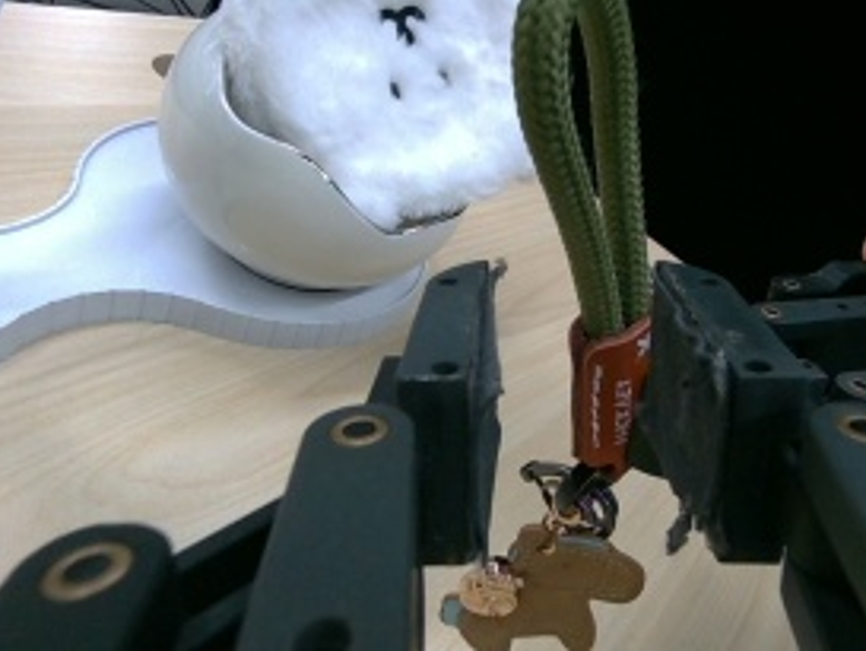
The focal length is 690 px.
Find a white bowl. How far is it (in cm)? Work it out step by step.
Position in the image: (264, 204)
Opposite edges: (167, 95), (393, 275)
Size in pixels = √((393 - 167)² + (275 - 95)²) = 289 px
Actual size ≈ 11.0 cm
Depth = focal length · actual size / size in pixels = 690 · 11.0 / 289 = 26.3 cm
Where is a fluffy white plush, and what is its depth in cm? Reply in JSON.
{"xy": [363, 17], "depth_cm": 26.7}
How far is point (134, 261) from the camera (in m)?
0.27
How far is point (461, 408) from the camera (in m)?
0.08
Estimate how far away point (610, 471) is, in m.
0.13
